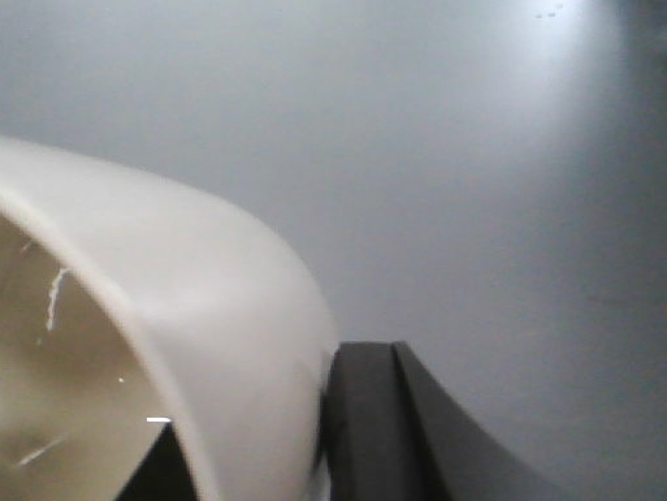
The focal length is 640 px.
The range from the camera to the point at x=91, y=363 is 15.0 centimeters.
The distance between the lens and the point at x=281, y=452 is 8.8 centimeters.
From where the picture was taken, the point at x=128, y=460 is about 15.0 centimeters away.
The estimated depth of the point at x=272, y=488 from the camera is 8.5 centimeters.
